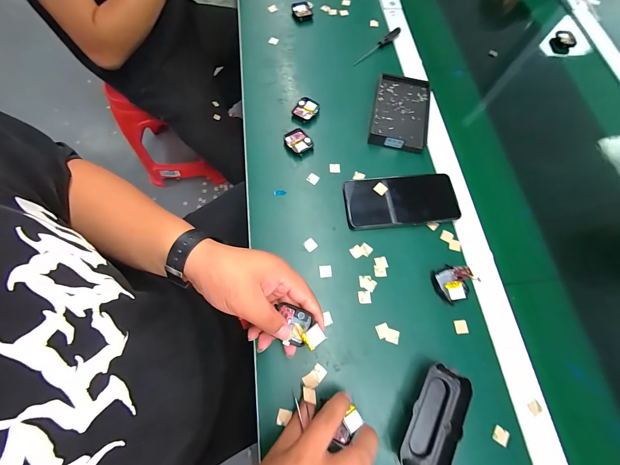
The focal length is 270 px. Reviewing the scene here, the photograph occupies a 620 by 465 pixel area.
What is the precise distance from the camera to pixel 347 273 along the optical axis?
14.37 inches

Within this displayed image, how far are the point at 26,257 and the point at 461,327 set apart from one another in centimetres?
43.4

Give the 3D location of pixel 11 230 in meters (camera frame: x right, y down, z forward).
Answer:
(-0.202, -0.001, 0.182)

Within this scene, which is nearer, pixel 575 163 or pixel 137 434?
pixel 137 434

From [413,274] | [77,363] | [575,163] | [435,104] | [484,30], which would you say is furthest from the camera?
[484,30]

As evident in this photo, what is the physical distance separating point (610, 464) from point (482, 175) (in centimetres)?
89.8

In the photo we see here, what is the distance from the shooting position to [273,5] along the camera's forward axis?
550 millimetres

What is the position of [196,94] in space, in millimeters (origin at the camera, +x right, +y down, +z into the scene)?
(-317, -383, 749)

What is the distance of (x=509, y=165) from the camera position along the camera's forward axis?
1.02m

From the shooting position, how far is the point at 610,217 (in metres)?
0.87

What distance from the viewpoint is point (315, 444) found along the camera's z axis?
24.1 cm

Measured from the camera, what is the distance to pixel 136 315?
0.26m

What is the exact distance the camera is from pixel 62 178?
0.28 metres

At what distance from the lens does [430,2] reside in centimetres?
147.7

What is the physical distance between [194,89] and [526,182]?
1198 mm

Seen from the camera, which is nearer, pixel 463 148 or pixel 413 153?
pixel 413 153

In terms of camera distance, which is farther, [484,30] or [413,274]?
[484,30]

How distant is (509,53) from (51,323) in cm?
114.7

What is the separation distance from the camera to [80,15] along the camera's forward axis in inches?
19.40

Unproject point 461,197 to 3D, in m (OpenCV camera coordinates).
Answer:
(0.231, -0.053, 0.410)

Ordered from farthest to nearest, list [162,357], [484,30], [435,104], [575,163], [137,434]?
[484,30] → [575,163] → [435,104] → [162,357] → [137,434]

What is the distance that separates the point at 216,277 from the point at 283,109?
13.02 inches

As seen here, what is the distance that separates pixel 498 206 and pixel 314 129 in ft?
3.33
